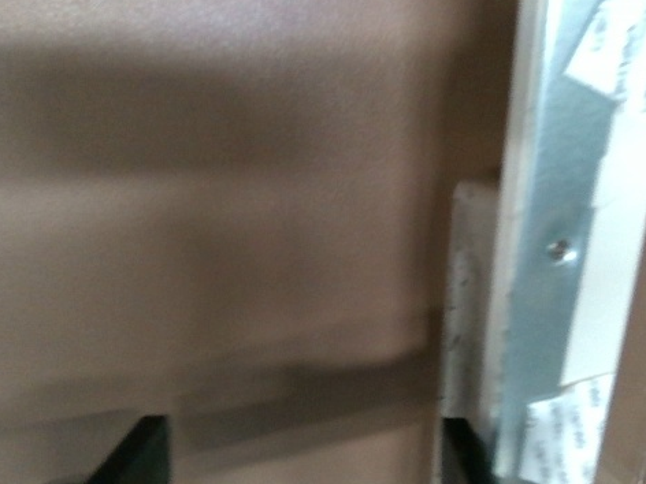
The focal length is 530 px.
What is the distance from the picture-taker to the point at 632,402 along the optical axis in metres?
0.211

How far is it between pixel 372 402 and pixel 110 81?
12.4 cm

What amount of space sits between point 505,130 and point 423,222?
3.7 cm

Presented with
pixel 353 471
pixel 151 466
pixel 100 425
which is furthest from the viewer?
pixel 353 471

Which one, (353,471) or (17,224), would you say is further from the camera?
(353,471)

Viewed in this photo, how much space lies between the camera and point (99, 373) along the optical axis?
0.484ft

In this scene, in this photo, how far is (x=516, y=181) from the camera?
0.101m

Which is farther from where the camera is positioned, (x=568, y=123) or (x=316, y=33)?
(x=316, y=33)

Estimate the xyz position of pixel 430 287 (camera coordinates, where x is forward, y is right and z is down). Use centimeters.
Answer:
(16.8, 3.5, 1.5)

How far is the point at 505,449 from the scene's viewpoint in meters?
0.119

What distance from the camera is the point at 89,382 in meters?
0.148

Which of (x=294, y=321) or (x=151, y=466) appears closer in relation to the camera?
(x=151, y=466)

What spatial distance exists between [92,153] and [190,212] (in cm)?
2.7

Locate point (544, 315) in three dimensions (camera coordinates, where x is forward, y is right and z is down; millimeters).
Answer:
(111, 47, 16)

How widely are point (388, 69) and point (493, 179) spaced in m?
0.043

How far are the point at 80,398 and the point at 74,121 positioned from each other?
0.076 metres

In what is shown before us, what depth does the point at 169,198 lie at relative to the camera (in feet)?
0.453

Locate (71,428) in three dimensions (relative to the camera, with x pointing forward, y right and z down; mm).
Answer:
(150, -70, 53)

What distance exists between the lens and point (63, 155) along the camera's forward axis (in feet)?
0.422

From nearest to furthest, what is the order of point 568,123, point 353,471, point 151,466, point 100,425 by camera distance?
point 568,123, point 151,466, point 100,425, point 353,471

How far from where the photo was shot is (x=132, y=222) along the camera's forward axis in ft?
0.452

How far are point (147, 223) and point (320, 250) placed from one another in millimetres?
48

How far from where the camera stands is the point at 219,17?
12.8 centimetres
